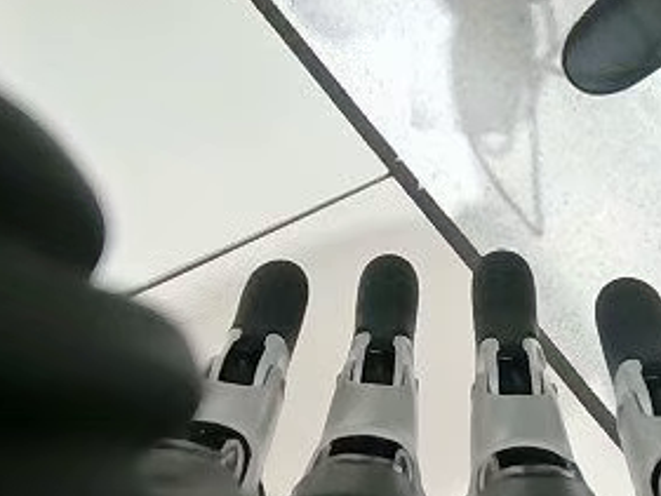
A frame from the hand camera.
> Find the depth of the surface at 311,276.
1: 38 cm
2: 18 cm
1
> Find the depth of the surface at 311,360.
1: 34 cm
2: 68 cm
1
> Find the depth of the surface at 269,118.
1: 46 cm
2: 79 cm
1
